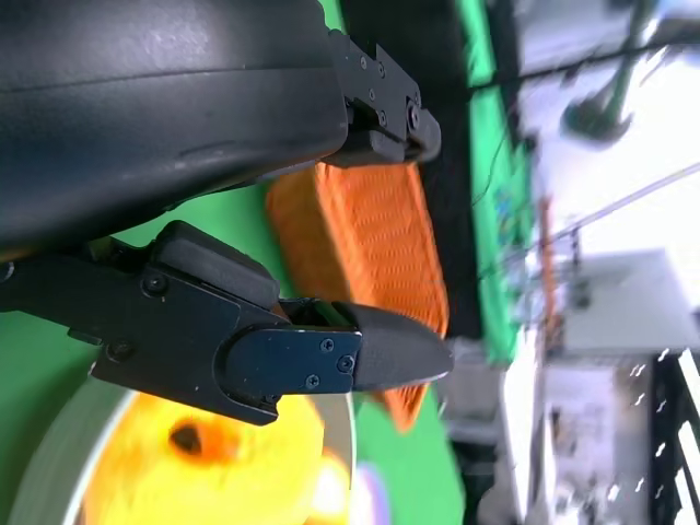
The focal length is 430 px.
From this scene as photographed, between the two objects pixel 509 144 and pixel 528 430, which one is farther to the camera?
pixel 528 430

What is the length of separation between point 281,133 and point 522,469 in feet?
5.137

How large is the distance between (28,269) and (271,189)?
12.78 inches

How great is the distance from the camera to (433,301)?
1.768ft

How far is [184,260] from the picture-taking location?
0.239 feet

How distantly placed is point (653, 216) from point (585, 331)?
0.785 m

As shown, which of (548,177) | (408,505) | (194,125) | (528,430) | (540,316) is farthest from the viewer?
(548,177)

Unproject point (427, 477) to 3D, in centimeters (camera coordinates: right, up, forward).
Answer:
(11.3, -34.6, 68.9)

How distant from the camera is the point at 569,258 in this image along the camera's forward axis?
1.240 meters

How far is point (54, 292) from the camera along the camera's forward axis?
65 millimetres

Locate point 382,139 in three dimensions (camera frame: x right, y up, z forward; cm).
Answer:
(0.6, 3.1, 10.9)

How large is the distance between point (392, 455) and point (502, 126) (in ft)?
2.677

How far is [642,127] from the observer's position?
1.654 meters

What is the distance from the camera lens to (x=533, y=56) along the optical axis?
162.3 cm

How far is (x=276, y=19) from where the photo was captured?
0.068m

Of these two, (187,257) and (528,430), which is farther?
(528,430)

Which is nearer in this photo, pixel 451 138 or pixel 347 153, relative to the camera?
pixel 347 153

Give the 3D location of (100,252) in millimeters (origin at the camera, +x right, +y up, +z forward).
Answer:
(-42, 2, 69)

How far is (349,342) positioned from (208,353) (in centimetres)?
2.6

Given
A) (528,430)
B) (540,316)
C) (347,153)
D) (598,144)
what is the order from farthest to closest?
(528,430)
(598,144)
(540,316)
(347,153)

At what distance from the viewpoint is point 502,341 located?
103.8cm

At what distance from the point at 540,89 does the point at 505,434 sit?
1.297 m

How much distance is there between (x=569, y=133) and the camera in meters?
1.404
